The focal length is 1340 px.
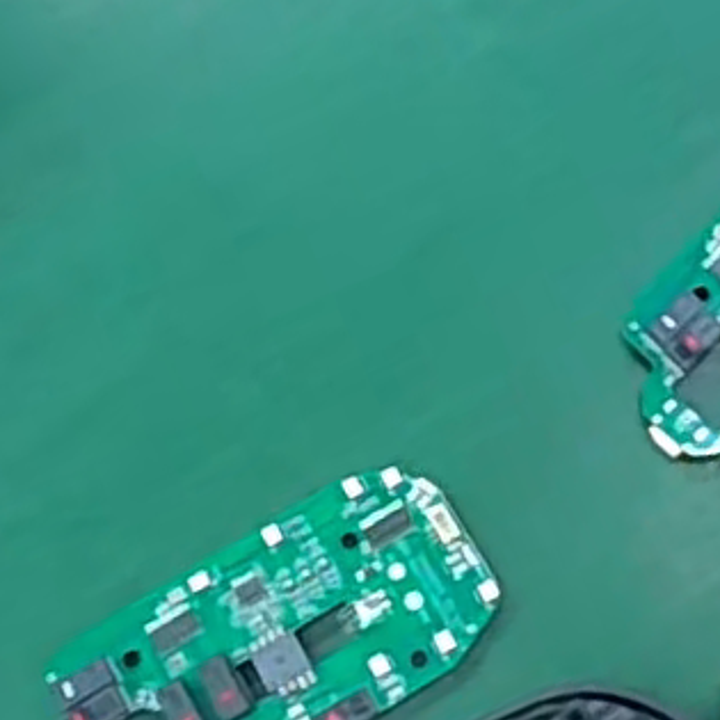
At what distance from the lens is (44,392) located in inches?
12.05

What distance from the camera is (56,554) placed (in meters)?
0.30

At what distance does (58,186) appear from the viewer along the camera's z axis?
0.32m

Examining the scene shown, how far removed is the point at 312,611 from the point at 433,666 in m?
0.03

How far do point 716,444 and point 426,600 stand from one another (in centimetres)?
6.9

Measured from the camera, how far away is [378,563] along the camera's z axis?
277mm

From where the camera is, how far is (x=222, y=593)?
0.28 meters

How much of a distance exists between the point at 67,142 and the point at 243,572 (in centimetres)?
11.1

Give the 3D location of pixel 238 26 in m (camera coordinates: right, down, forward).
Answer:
(-0.029, -0.080, 0.322)

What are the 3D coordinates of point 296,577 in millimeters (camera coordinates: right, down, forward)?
(-13, 45, 278)

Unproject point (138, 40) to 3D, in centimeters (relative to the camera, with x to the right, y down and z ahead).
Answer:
(-5.3, -7.6, 32.3)

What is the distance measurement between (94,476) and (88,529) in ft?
0.04

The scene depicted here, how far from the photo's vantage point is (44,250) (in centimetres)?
31.3

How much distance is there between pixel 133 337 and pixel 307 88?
0.233ft

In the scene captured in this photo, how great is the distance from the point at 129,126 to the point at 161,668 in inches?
4.91

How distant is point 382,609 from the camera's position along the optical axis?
27.4 cm

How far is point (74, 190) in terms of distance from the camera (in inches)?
12.44

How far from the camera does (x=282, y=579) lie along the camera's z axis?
27.8 centimetres

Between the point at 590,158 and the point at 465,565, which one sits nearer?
the point at 465,565
